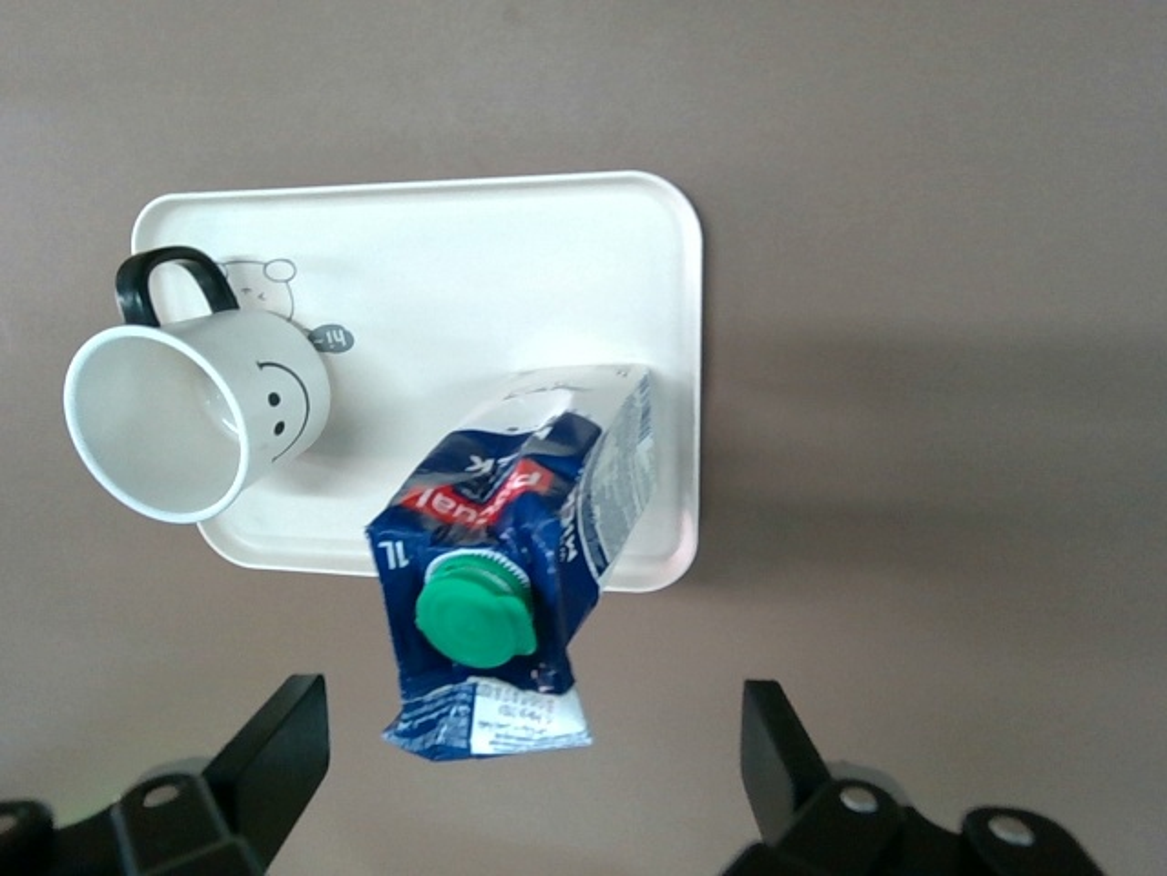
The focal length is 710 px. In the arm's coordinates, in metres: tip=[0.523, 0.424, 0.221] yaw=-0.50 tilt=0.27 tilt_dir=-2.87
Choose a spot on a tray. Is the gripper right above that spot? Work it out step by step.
Tray: pixel (431, 291)
Where the gripper would land: (574, 612)
Offset right in the picture ≈ -0.112 m
Offset up in the picture ≈ 0.072 m
Picture right, in the arm's axes = (cos(yaw), sin(yaw)) = (cos(-0.50), sin(-0.50)) = (0.878, -0.479)
Picture up, in the arm's axes = (-sin(yaw), cos(yaw)) = (0.479, 0.878)
Move = offset right × picture right + offset up × picture up = -0.112 × (0.878, -0.479) + 0.072 × (0.479, 0.878) = (-0.064, 0.117) m
Target = tip + move = (0.523, 0.424) + (-0.064, 0.117) = (0.459, 0.541) m
Length of the move = √((-0.064)² + 0.117²) = 0.133 m
Lined up (within 0.02 m)? 0.133 ≥ 0.02, so no
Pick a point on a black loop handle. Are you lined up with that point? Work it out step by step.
Black loop handle: pixel (132, 281)
Where the gripper would land: (574, 612)
Offset right in the picture ≈ -0.224 m
Offset up in the picture ≈ 0.083 m
Picture right, in the arm's axes = (cos(yaw), sin(yaw)) = (cos(-0.50), sin(-0.50)) = (0.878, -0.479)
Picture up, in the arm's axes = (-sin(yaw), cos(yaw)) = (0.479, 0.878)
Move = offset right × picture right + offset up × picture up = -0.224 × (0.878, -0.479) + 0.083 × (0.479, 0.878) = (-0.157, 0.180) m
Target = tip + move = (0.523, 0.424) + (-0.157, 0.180) = (0.366, 0.604) m
Length of the move = √((-0.157)² + 0.180²) = 0.239 m
Lined up (within 0.02 m)? 0.239 ≥ 0.02, so no
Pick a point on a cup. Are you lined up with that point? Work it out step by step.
Cup: pixel (188, 409)
Where the gripper would land: (574, 612)
Offset right in the picture ≈ -0.243 m
Offset up in the picture ≈ 0.012 m
Picture right, in the arm's axes = (cos(yaw), sin(yaw)) = (cos(-0.50), sin(-0.50)) = (0.878, -0.479)
Picture up, in the arm's axes = (-sin(yaw), cos(yaw)) = (0.479, 0.878)
Move = offset right × picture right + offset up × picture up = -0.243 × (0.878, -0.479) + 0.012 × (0.479, 0.878) = (-0.208, 0.127) m
Target = tip + move = (0.523, 0.424) + (-0.208, 0.127) = (0.315, 0.551) m
Length of the move = √((-0.208)² + 0.127²) = 0.244 m
Lined up (within 0.02 m)? 0.244 ≥ 0.02, so no
